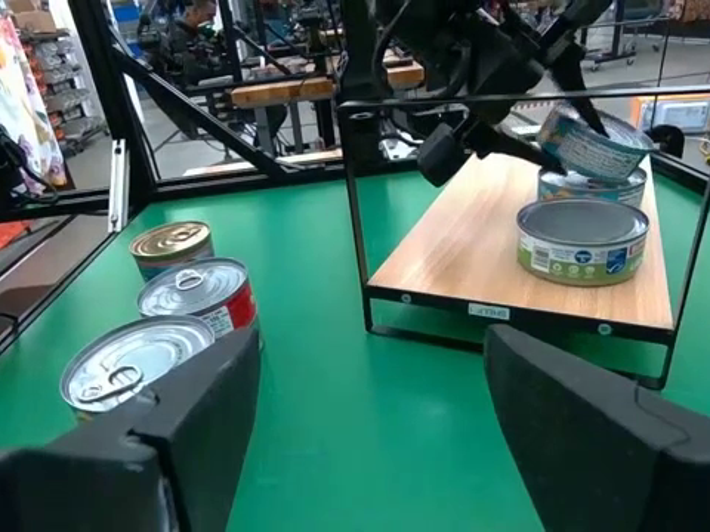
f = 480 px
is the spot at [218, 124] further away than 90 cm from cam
No.

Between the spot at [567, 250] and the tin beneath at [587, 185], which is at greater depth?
The tin beneath at [587, 185].

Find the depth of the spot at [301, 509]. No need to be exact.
25 cm.

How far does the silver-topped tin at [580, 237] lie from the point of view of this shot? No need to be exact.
33 cm.

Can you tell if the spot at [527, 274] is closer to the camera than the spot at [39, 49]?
Yes.

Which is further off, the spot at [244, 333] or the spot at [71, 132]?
The spot at [71, 132].

